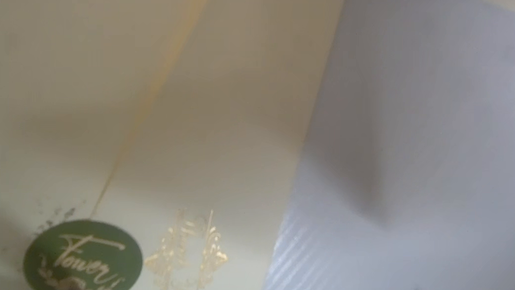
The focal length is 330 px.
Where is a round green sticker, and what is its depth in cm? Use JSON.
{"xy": [85, 256], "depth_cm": 9.3}
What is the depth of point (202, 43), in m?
0.078
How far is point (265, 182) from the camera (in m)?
0.098
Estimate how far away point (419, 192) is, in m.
0.115
